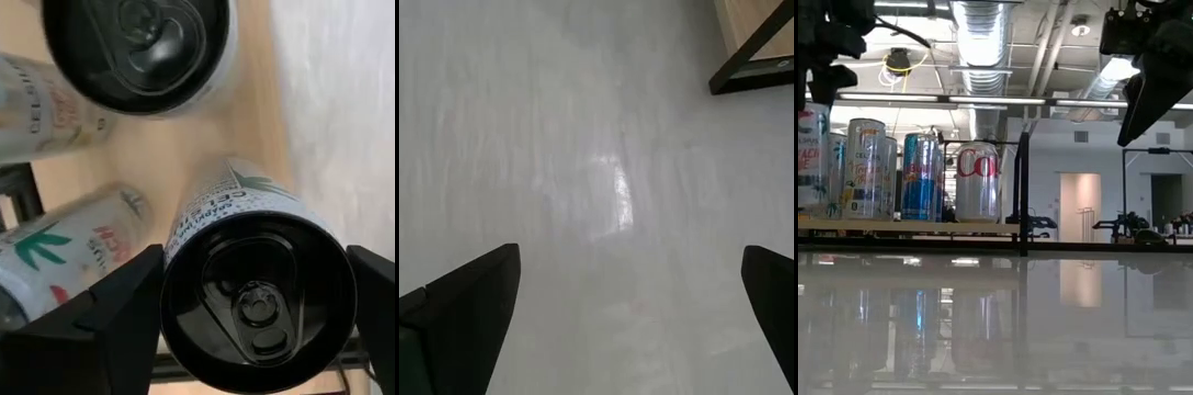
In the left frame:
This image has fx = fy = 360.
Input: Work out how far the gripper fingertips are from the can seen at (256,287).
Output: 22 millimeters
